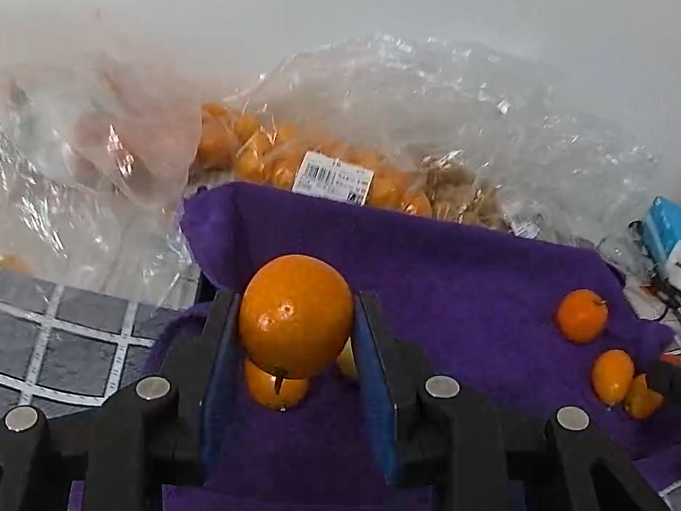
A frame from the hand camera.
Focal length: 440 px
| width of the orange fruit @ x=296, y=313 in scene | 3 cm |
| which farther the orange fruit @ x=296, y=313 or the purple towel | The purple towel |
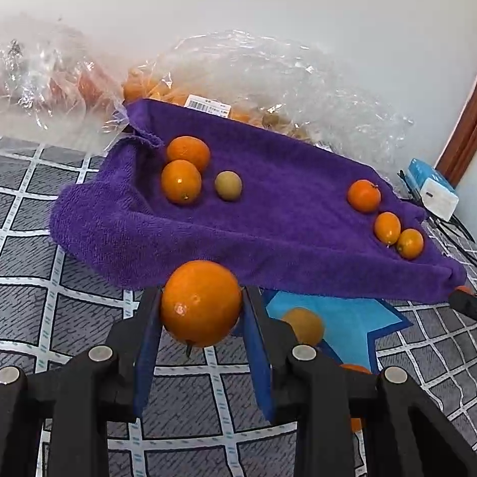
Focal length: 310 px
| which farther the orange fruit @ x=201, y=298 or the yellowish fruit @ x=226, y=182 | The yellowish fruit |
